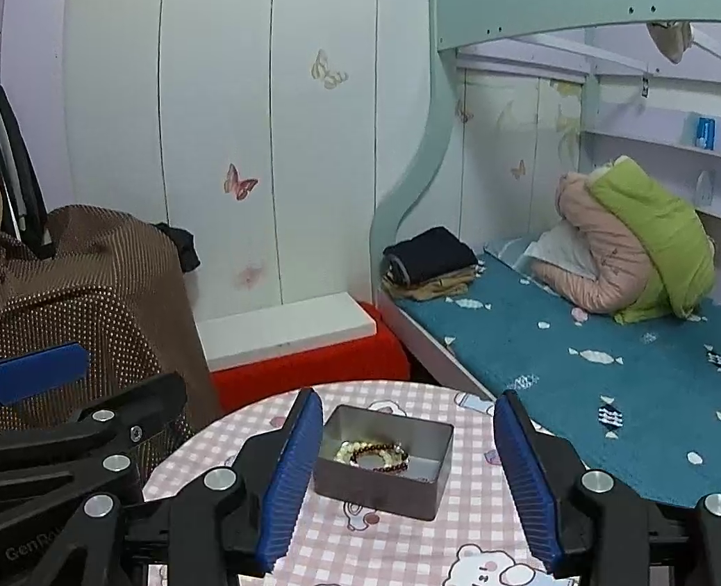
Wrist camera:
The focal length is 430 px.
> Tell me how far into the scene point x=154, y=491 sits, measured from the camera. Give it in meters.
0.458m
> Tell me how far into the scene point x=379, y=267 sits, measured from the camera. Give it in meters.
1.727m
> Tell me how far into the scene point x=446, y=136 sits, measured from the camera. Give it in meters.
1.632m
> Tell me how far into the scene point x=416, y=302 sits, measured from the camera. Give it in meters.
1.543m
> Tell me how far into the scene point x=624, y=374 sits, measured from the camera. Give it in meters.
1.035m
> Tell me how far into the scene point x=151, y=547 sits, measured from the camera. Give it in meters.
0.067m
